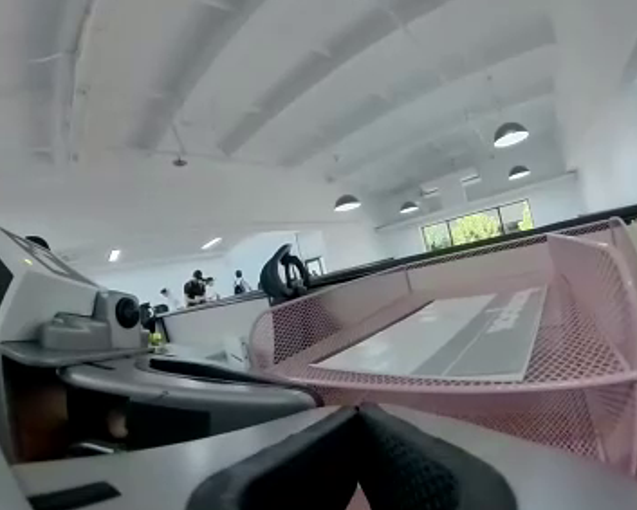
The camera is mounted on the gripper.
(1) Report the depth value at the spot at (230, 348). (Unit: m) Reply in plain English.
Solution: It's roughly 1.37 metres from the lens.
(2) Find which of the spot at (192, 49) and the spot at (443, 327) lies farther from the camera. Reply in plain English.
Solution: The farther one is the spot at (192, 49).
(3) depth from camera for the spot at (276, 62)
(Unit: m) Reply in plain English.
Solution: Maybe 3.02 metres.
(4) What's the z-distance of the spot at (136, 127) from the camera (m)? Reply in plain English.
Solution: Roughly 3.46 metres from the viewpoint.
